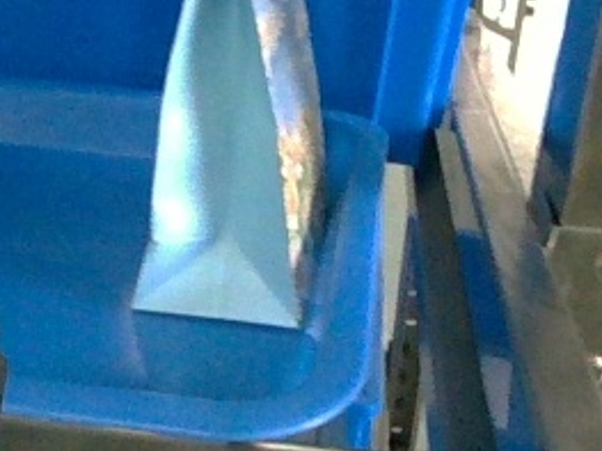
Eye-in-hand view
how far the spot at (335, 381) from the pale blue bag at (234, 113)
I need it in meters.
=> ~0.095 meters
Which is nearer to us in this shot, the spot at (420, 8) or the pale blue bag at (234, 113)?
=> the pale blue bag at (234, 113)
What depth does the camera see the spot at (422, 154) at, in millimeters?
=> ~475 millimeters
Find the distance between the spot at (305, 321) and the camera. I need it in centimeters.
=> ~32.1 centimeters
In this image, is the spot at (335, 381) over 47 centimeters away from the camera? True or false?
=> false
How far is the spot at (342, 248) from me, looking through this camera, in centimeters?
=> ~31.4 centimeters
